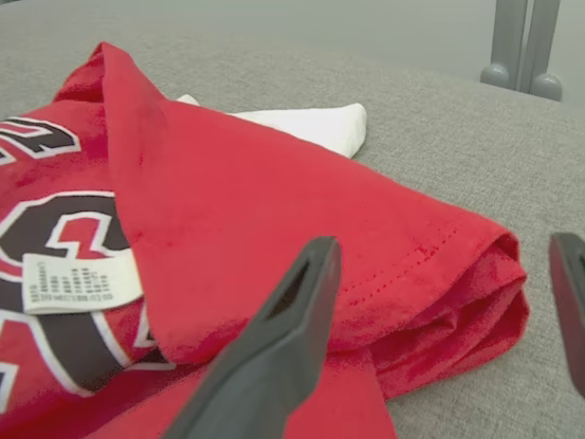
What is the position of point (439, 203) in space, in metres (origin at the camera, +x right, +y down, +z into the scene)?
(0.047, -0.005, 0.164)

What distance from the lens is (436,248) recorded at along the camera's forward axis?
6.06 inches

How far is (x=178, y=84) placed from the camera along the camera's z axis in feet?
1.22

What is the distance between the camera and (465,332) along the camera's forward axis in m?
0.17

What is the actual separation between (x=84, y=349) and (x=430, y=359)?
104mm

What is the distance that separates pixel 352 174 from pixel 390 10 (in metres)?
0.57

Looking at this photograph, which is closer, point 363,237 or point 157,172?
point 363,237

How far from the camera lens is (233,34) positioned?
45.5cm

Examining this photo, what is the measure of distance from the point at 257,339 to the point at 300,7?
0.76m

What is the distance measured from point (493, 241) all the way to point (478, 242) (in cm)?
1.3

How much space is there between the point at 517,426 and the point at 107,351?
129mm

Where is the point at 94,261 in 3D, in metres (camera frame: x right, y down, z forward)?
(-0.060, 0.013, 0.185)

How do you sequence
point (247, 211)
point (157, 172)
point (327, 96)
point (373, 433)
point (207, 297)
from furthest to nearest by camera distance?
point (327, 96) > point (157, 172) > point (247, 211) > point (207, 297) > point (373, 433)

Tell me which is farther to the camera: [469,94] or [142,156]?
[469,94]

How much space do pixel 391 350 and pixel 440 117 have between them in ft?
0.62

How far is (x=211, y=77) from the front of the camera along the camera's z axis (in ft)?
1.24

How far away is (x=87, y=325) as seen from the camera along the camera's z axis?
0.17 m

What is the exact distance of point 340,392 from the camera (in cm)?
14.7

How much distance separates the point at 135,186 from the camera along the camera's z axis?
0.21 metres

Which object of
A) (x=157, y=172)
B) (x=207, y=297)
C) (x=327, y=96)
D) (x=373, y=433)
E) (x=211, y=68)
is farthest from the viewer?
(x=211, y=68)

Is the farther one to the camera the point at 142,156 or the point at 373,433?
the point at 142,156

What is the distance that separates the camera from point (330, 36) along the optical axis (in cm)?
76.4

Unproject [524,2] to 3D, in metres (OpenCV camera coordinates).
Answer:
(0.267, -0.257, 0.567)
